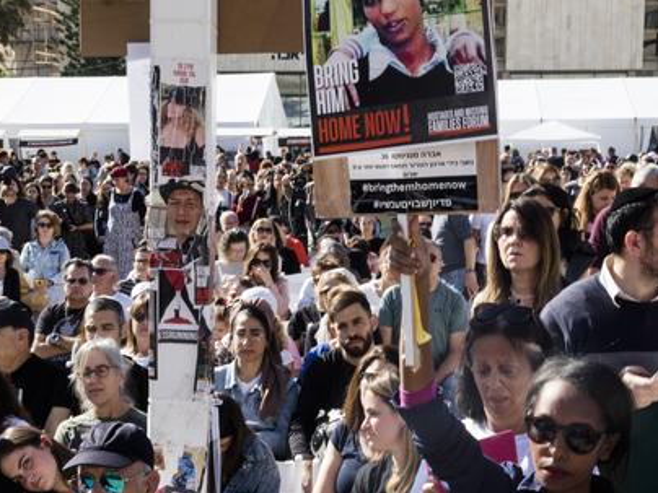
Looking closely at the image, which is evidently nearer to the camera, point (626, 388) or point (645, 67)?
point (626, 388)

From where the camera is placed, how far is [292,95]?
7163 cm

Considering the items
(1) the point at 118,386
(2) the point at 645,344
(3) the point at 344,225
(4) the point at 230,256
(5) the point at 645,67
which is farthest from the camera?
(5) the point at 645,67

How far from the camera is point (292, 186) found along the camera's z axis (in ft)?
67.4

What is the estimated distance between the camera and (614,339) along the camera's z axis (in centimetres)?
451

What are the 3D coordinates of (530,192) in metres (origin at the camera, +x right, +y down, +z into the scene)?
(0.95, -0.25, 7.35)

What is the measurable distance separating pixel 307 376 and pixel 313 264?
11.3ft

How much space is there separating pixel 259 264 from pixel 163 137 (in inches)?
233

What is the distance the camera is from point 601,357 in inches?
177

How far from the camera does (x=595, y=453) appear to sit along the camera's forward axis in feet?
10.7

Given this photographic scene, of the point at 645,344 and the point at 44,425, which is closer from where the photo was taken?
the point at 645,344

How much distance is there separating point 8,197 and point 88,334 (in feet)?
32.3

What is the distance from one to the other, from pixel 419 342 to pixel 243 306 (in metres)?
3.81

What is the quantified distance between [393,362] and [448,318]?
6.68ft

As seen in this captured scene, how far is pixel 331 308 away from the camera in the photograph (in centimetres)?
707

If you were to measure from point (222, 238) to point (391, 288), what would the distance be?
4860 mm

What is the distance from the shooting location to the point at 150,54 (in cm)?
465

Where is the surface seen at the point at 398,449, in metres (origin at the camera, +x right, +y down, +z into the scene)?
(0.21, 0.61, 4.71)

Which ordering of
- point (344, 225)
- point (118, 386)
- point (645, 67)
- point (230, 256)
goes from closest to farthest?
point (118, 386), point (230, 256), point (344, 225), point (645, 67)

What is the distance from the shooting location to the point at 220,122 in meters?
36.9

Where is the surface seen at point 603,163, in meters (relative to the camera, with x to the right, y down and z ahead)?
(5.53, -1.68, 31.62)

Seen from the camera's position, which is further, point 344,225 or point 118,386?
point 344,225

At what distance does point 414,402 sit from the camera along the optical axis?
11.4 ft
